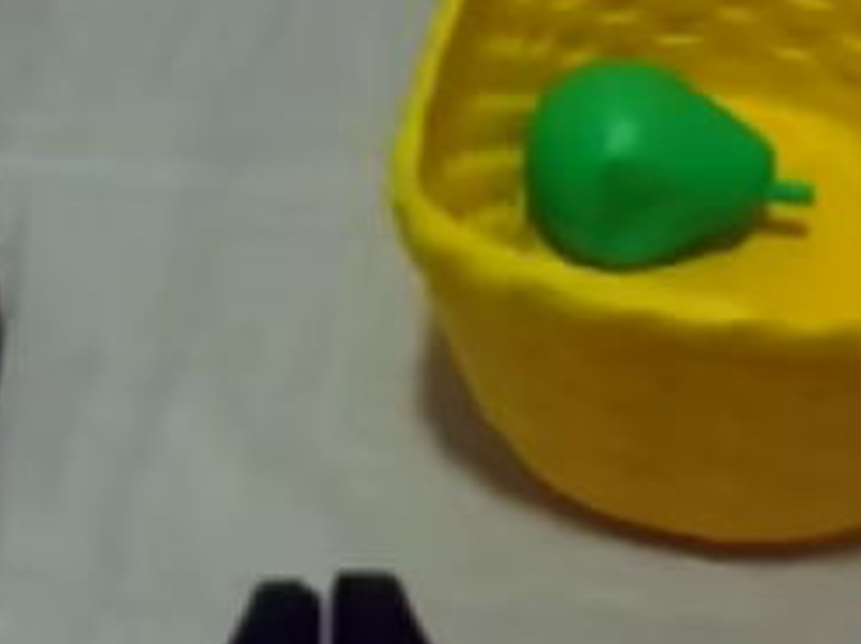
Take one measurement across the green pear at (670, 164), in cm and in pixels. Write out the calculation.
Actual size: about 6.1 cm
Opposite edges: (670, 71), (670, 264)
Size in pixels = 264 - 71 = 193 px
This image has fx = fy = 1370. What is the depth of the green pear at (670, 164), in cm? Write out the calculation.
Distance = focal length * actual size / size in pixels = 1370 * 6.1 / 193 = 43.3 cm
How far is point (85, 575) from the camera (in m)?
0.367
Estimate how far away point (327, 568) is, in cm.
36.3
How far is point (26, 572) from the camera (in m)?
0.370
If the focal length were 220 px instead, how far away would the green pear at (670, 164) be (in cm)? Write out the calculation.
Distance = focal length * actual size / size in pixels = 220 * 6.1 / 193 = 7.0 cm
